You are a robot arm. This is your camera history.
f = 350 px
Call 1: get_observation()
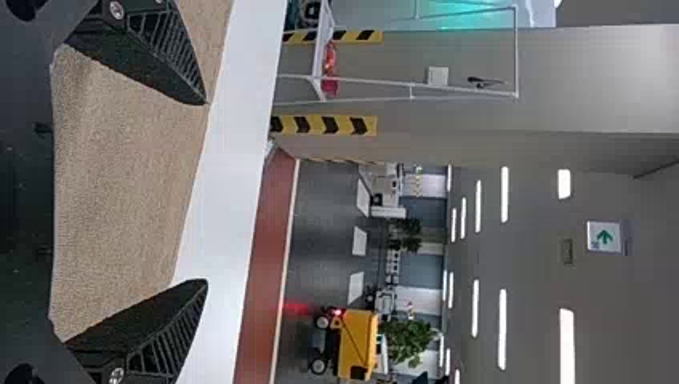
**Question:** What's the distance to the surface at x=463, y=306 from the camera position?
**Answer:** 9.43 metres

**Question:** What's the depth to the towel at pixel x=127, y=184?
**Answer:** 0.28 metres

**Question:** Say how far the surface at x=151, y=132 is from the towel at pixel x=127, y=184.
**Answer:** 0.05 metres

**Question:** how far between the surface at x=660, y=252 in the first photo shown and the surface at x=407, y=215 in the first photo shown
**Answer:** 12.38 metres

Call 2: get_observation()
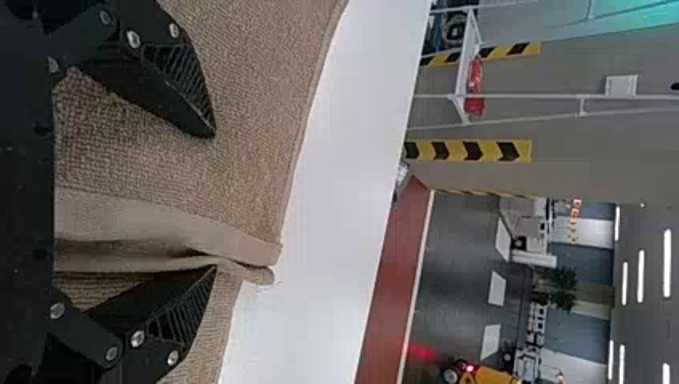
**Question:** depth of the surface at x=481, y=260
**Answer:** 5.09 metres

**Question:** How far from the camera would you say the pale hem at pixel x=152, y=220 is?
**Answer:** 0.15 metres

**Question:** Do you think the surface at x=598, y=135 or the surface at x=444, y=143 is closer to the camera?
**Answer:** The surface at x=598, y=135

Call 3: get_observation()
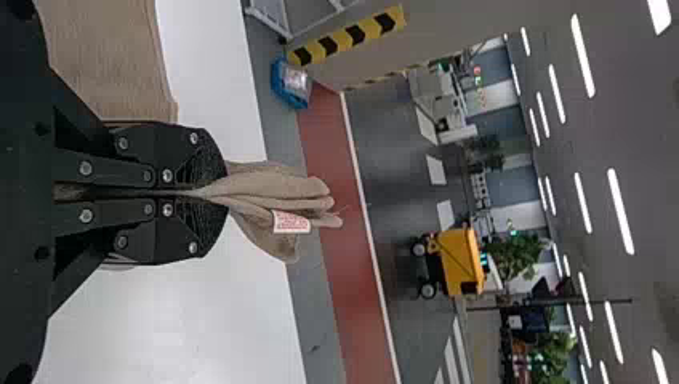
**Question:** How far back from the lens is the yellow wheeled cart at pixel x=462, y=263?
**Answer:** 3.91 metres

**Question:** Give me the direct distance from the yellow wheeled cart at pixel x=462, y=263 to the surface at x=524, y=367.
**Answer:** 8.76 metres

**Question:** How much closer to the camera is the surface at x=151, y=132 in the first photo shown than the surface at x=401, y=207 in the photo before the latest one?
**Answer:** 2.24 metres

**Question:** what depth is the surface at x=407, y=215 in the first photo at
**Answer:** 14.63 metres

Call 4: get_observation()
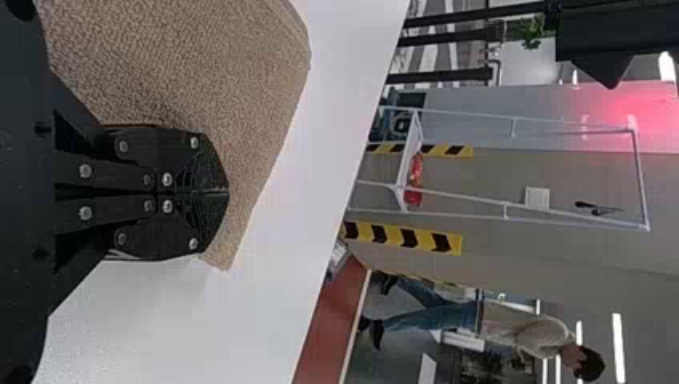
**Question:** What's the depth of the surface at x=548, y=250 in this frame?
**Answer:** 1.76 metres

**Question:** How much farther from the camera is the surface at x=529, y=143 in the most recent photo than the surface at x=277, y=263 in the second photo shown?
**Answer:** 1.87 metres

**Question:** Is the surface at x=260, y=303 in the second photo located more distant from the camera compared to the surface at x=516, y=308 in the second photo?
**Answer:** No

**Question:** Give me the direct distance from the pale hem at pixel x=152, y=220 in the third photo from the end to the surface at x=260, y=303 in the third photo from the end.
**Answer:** 0.11 metres

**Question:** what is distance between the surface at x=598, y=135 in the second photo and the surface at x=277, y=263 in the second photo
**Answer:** 1.94 metres

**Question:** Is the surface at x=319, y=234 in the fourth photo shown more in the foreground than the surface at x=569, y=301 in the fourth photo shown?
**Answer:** Yes

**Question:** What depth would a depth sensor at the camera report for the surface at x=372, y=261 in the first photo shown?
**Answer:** 9.93 metres

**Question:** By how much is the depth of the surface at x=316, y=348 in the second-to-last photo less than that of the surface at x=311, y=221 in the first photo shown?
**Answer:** 1.89 metres

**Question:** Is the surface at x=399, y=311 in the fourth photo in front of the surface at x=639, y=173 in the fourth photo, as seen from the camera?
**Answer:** No

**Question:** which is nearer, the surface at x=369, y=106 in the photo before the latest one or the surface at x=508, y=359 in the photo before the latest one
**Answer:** The surface at x=369, y=106 in the photo before the latest one

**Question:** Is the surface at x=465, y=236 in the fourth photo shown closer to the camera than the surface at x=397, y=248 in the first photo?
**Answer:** Yes

